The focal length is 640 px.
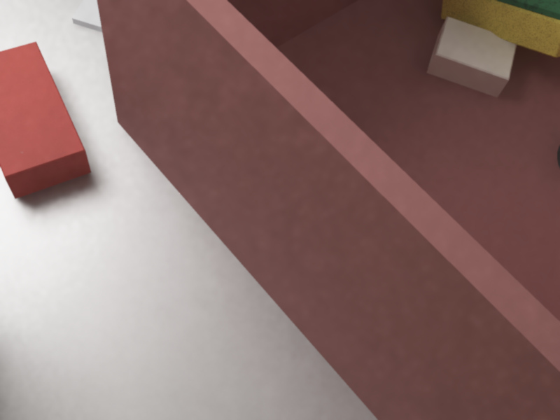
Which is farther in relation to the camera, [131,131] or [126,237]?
[131,131]

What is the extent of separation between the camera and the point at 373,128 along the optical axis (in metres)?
0.449

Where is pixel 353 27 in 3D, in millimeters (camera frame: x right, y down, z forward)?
(57, -140, 493)

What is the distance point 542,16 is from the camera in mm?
444

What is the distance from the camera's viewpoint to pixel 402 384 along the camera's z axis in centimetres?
30.4

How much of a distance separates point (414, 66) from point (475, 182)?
0.104 m

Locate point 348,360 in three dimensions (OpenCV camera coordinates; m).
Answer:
(0.037, 0.080, 0.341)

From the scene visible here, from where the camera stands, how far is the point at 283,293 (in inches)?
14.29

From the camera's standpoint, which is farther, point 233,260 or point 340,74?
point 340,74

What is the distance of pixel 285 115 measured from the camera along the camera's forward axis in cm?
24.8

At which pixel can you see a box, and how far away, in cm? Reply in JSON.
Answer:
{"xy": [35, 125], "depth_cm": 39.0}

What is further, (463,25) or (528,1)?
(463,25)

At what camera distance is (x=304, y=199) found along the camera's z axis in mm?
276

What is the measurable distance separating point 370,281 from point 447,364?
0.045 m

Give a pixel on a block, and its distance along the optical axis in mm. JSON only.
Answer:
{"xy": [472, 57], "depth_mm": 463}

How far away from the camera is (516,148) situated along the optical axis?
45.6 centimetres

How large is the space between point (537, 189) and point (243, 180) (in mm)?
232

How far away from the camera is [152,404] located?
34.6cm

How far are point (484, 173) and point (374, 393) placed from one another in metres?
0.184
